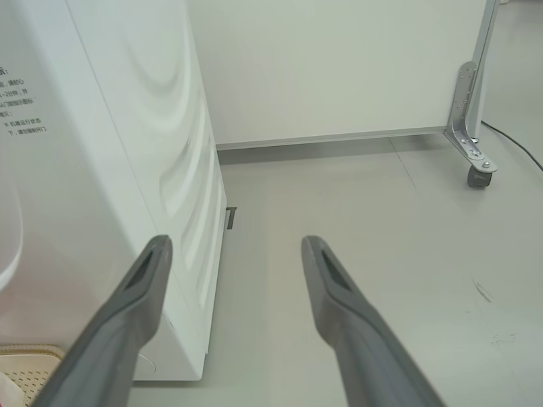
The scene depth at the castor at pixel column 477, row 176 is 85.1 centimeters.
The estimated depth of the point at column 242, row 21 from the camera is 80.0 centimeters.
Relative to the camera, the point at column 288, row 376 sits at a depth of 51.2 centimeters.
The scene depth at the point at column 283, row 226 is 81.7 centimeters.
Of the point at column 212, row 34 and the point at column 510, row 381, the one in front from the camera's view is the point at column 510, row 381.
For the point at column 214, row 60 versus the point at column 68, row 367, the deeper object is the point at column 214, row 60.
